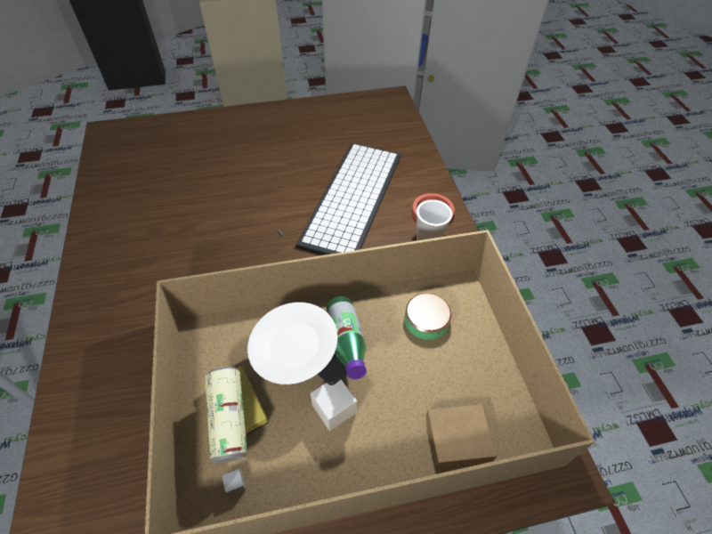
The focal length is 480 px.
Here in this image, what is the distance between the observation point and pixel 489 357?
2.860 feet

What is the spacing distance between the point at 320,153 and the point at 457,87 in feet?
3.519

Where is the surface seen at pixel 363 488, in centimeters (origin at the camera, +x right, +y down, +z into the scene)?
(1.2, 33.7, 73.4)

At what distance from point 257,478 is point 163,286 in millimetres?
354

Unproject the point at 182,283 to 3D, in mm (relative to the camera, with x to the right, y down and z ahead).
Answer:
(-301, 28, 832)

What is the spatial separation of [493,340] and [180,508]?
1.932 ft

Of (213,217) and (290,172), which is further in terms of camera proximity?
(290,172)

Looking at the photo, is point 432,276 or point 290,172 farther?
point 290,172

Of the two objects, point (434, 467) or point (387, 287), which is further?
point (387, 287)

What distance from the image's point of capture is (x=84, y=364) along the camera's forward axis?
85.5 cm

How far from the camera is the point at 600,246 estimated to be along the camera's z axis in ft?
6.857

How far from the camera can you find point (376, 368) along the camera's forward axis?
33.64 inches

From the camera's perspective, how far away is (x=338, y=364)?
2.598 ft

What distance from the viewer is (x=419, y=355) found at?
2.860 feet

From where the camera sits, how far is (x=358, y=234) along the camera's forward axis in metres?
1.028

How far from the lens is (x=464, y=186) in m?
2.305

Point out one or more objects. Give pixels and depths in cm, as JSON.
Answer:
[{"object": "plate", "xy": [292, 343], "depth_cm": 79.3}, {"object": "can", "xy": [427, 316], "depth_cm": 88.1}, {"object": "cup", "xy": [433, 216], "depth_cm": 100.3}, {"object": "box", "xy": [460, 435], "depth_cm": 75.8}]

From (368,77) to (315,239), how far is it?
115.1cm
